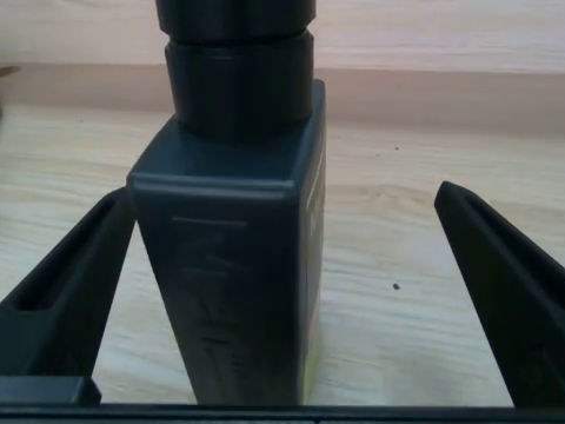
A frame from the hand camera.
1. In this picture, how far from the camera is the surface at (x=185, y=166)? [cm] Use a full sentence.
The estimated depth of the surface at (x=185, y=166) from the camera is 6.8 cm.
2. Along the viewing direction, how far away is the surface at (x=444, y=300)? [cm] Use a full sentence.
Relative to the camera, the surface at (x=444, y=300) sits at a depth of 17.0 cm.
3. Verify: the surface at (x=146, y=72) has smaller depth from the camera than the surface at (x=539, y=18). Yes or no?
no
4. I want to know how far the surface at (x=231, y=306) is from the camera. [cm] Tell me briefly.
The camera depth at the surface at (x=231, y=306) is 8.0 cm.
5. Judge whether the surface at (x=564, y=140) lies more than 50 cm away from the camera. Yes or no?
no
